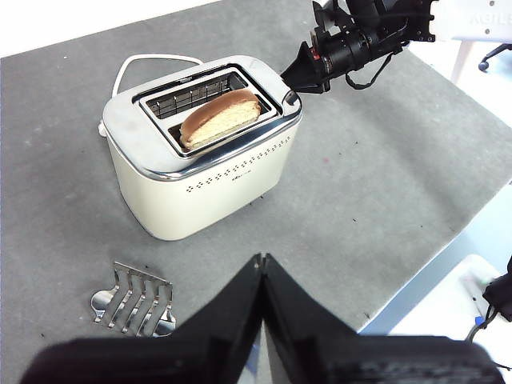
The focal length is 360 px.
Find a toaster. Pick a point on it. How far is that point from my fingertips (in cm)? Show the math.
Where the fingertips would meet: at (261, 265), depth: about 13.3 cm
Toaster: at (178, 190), depth: about 42.2 cm
Ahead = object depth - fingertip depth = 42.2 - 13.3 = 28.9 cm
Right of the fingertips: about -9.7 cm
Down from the fingertips: about -3.0 cm
Distance = sqrt(ahead^2 + right^2 + down^2) = sqrt(28.9^2 + (-9.7)^2 + (-3.0)^2) = 30.6 cm
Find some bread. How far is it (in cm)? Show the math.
Pixel: (234, 110)
Edges: (180, 135), (257, 98)
Apparent size = sqrt((257 - 180)^2 + (135 - 98)^2) = 85 px
Physical size: about 10.1 cm
Depth = focal length * physical size / apparent size = 360 * 10.1 / 85 = 42.8 cm
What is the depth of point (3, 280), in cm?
47.9
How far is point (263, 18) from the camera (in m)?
0.918
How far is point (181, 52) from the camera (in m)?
0.791
